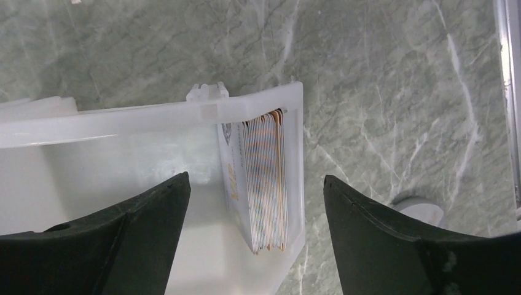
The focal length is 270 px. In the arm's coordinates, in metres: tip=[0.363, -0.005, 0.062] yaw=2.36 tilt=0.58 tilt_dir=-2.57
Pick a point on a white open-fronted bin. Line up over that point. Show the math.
White open-fronted bin: pixel (83, 159)
Spot straight below the gripper: (254, 178)
Gap right in the picture ~ -0.115 m
Gap up in the picture ~ -0.001 m
Picture right, in the arm's axes = (cos(yaw), sin(yaw)) = (cos(2.36), sin(2.36)) = (-0.710, 0.704)
Picture up, in the arm's axes = (-sin(yaw), cos(yaw)) = (-0.704, -0.710)
Move = gap right * picture right + gap up * picture up = -0.115 * (-0.710, 0.704) + (-0.001) * (-0.704, -0.710) = (0.082, -0.080) m
Goal = tip + move = (0.363, -0.005) + (0.082, -0.080) = (0.445, -0.085) m
Distance to move = sqrt(0.082**2 + (-0.080)**2) = 0.115 m
Lined up already (within 0.02 m)? 0.115 >= 0.02, so no
